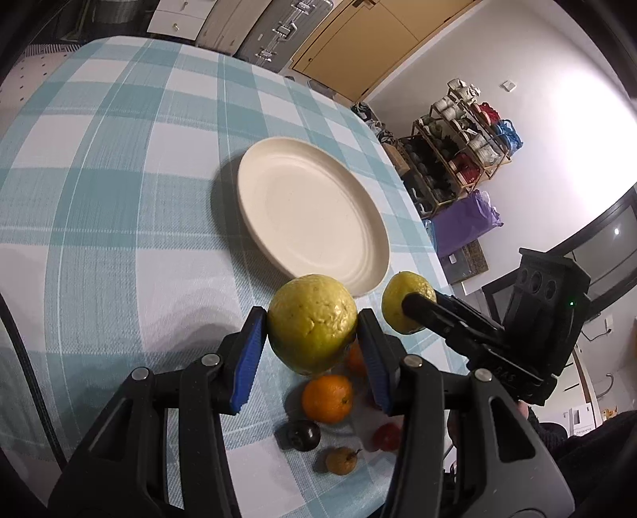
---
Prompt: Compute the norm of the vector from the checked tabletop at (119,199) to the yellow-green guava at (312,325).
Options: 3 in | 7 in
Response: 7 in

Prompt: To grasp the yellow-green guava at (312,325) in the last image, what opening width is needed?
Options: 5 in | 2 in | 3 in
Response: 2 in

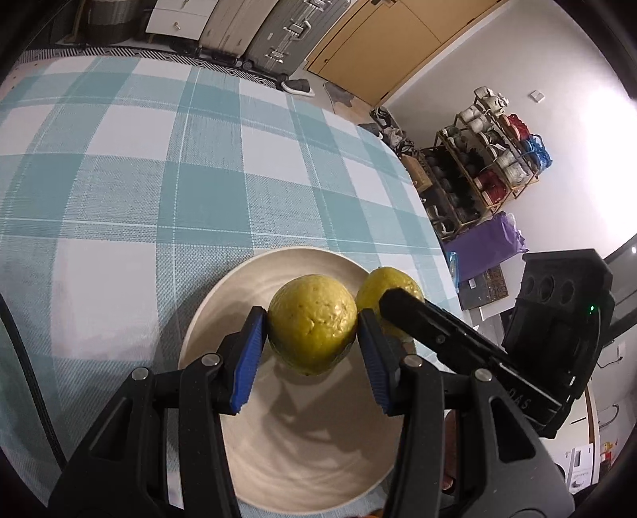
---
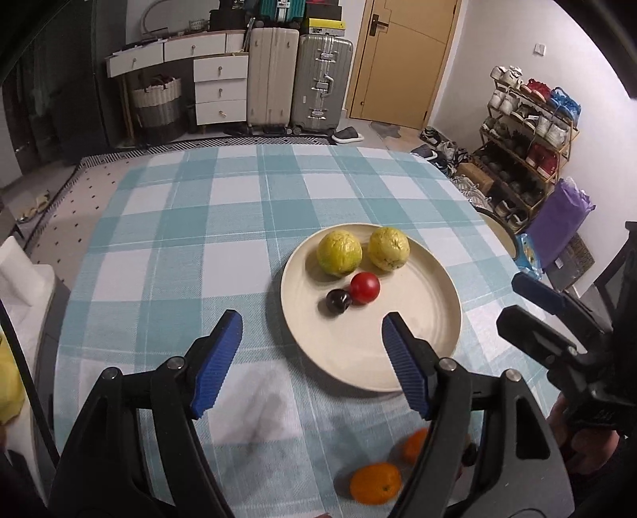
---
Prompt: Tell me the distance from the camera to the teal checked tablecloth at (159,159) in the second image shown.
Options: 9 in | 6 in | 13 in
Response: 6 in

